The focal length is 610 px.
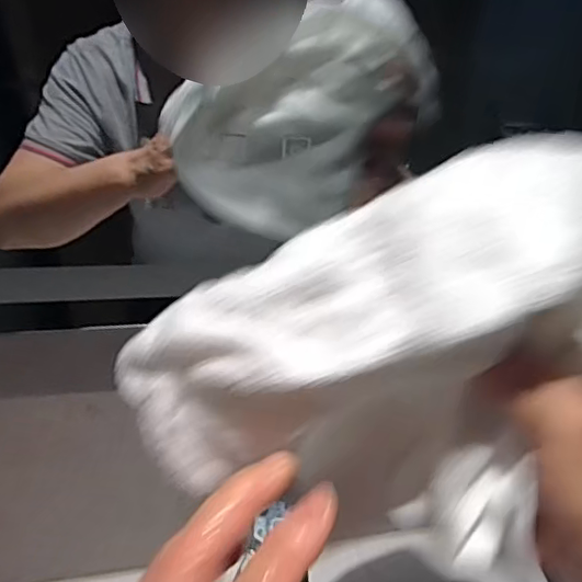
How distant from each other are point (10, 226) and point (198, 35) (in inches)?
12.27

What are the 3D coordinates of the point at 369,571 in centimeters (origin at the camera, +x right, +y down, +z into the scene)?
(8.0, 27.8, 59.8)

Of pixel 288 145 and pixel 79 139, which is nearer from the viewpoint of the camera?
pixel 288 145

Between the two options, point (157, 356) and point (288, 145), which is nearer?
point (157, 356)

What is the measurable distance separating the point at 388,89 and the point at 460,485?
35.6cm

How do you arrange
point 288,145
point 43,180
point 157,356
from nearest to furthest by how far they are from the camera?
1. point 157,356
2. point 288,145
3. point 43,180

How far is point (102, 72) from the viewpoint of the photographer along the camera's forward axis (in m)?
0.831

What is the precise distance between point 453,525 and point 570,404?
2.90 inches

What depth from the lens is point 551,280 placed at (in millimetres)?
189

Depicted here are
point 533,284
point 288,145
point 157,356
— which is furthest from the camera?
point 288,145

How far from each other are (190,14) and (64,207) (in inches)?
10.56

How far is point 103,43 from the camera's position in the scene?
83.7 centimetres

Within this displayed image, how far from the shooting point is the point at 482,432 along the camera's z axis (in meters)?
0.241

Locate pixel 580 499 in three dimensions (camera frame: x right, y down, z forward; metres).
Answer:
(0.109, 0.079, 0.217)

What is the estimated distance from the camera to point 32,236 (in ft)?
2.502

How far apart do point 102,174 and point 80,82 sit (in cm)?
20.7

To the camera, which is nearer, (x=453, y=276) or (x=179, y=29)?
(x=453, y=276)

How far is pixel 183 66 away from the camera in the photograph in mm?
766

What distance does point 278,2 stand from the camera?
29.82 inches

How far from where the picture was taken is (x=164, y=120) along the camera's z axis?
1.716 feet

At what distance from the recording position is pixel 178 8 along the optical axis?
0.746m

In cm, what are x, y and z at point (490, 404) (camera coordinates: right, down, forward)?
(8.1, 4.6, 23.9)

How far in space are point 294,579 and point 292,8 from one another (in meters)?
0.725
